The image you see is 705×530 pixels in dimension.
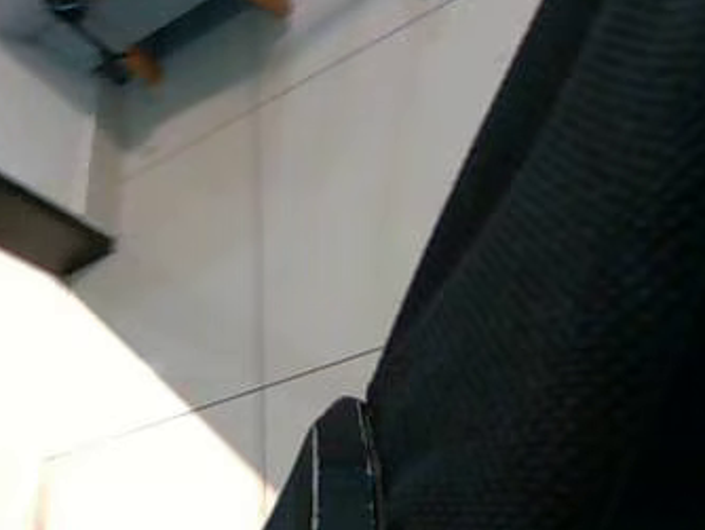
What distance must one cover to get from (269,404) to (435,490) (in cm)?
111.3

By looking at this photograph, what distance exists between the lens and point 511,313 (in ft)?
0.222

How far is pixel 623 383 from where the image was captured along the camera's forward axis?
0.201ft

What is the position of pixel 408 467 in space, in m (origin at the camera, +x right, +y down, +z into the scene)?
(0.005, 0.017, 0.071)

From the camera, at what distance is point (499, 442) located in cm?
6.4

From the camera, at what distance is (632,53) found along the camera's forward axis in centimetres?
6.7

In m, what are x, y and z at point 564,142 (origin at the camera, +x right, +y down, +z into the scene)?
(0.016, -0.009, 0.068)

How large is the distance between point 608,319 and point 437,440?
17mm

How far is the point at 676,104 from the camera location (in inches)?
2.49

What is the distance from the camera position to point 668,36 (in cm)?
6.5

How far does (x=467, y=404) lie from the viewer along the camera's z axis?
0.069 metres

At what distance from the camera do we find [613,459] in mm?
62

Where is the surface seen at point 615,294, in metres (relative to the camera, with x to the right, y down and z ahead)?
(0.018, 0.002, 0.062)

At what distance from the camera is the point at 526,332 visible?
0.065 m
